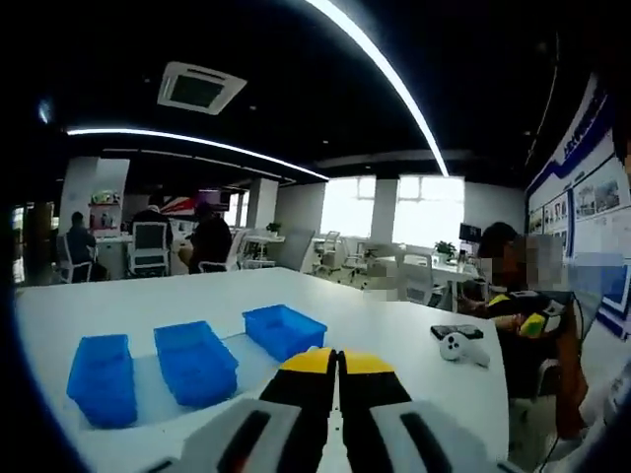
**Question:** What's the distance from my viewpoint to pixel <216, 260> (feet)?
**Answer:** That's 6.3 feet.

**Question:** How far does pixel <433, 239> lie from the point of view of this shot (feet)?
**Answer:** Estimated at 14.1 feet.

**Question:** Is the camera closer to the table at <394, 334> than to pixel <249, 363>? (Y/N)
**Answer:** N

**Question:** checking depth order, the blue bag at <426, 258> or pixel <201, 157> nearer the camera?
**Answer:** This image doesn't seem to have a blue bag in it.

